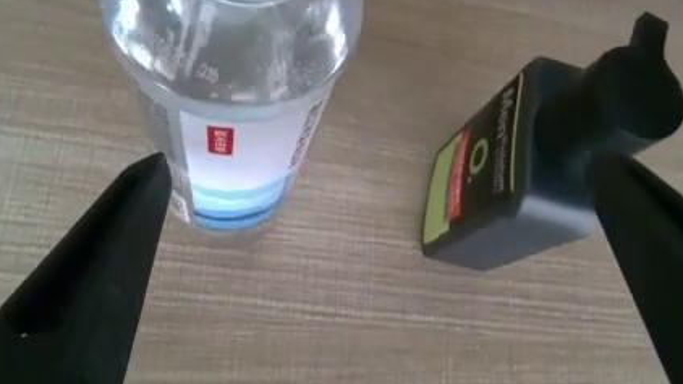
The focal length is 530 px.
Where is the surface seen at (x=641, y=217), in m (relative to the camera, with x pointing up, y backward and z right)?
(-0.005, -0.100, 0.056)

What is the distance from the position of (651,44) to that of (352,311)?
0.552 ft

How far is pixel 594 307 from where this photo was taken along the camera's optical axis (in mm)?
290

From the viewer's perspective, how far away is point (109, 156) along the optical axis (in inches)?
9.92

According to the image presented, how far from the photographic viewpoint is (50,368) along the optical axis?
6.6 centimetres

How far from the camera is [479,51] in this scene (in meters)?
0.322

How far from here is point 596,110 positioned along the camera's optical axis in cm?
15.6

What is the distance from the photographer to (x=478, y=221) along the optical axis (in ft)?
0.694

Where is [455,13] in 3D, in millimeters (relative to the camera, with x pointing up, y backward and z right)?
(109, -327, 69)

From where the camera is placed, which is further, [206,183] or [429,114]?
[429,114]

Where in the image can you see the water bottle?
(229, 51)

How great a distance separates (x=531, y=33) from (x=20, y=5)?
29.0 cm

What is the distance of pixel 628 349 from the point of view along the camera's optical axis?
0.941 ft

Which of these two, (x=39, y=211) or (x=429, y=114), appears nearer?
(x=39, y=211)

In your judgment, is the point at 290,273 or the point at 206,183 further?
the point at 290,273

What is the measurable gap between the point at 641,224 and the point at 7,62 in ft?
0.902

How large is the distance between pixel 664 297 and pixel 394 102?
218mm

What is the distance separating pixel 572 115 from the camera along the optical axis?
16.7 centimetres
